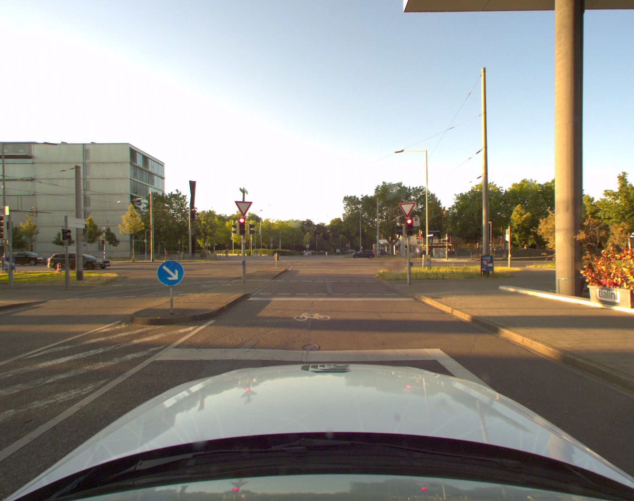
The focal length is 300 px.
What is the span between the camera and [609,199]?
23.1 metres

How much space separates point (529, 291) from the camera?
9.82 meters

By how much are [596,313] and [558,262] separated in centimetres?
351

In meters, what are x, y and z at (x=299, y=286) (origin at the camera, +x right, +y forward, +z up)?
(-0.81, 13.68, -1.62)

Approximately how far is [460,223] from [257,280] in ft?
214

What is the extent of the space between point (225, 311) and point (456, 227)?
6964 cm

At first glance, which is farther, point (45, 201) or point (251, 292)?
point (45, 201)

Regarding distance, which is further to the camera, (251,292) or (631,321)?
(251,292)

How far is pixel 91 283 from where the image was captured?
16.3m

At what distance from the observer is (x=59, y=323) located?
7020 mm

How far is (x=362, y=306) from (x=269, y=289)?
17.1 feet

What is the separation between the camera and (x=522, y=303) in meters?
8.01

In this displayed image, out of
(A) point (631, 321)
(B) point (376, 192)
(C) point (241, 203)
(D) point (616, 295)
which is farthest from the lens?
(B) point (376, 192)

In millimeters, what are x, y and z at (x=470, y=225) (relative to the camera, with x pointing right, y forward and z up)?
(31438, 60560, 5012)

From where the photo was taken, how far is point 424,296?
31.8 ft

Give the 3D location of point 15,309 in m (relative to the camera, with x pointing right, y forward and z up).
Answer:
(-9.51, 9.55, -1.85)

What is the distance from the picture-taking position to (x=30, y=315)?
8.27 m

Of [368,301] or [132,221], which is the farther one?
[132,221]

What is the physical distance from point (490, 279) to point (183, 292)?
14.9 meters

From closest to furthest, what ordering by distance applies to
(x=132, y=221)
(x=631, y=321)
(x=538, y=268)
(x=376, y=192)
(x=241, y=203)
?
1. (x=631, y=321)
2. (x=241, y=203)
3. (x=538, y=268)
4. (x=132, y=221)
5. (x=376, y=192)

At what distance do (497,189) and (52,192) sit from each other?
335 feet

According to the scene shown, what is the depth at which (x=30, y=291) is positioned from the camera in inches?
547

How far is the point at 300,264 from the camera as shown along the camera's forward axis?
102ft
